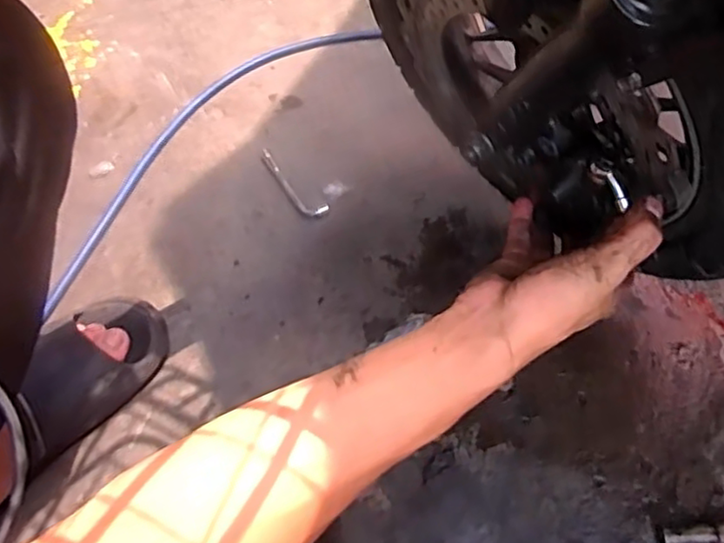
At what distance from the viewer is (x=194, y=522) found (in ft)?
1.119

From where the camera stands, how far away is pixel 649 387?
0.593 meters

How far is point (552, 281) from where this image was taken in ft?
1.201

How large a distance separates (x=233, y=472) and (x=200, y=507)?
2.1cm

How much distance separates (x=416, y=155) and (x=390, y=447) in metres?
0.434

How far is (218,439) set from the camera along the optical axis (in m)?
0.365

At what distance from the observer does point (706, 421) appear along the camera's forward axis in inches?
22.46

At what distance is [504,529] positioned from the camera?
1.836ft

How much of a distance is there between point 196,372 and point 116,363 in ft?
0.235

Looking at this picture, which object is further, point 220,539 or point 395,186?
point 395,186

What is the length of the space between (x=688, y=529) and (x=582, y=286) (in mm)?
295

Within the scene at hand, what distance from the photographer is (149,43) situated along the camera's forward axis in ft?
2.873

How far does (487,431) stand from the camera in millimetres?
601

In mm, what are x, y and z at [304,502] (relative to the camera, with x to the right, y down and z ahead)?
(-27, 116, 350)

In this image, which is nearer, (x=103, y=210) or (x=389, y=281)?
(x=389, y=281)

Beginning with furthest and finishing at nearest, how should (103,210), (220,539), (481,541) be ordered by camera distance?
(103,210) → (481,541) → (220,539)

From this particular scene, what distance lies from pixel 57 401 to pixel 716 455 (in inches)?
22.53

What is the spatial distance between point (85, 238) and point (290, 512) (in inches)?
19.34

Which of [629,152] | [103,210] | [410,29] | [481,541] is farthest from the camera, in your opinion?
[103,210]

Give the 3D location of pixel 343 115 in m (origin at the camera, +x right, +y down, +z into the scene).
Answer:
(-0.021, -0.193, 0.780)

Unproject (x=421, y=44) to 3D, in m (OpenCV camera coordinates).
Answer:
(0.049, -0.188, 0.510)

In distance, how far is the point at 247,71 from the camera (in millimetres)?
834

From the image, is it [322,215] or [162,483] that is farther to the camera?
[322,215]
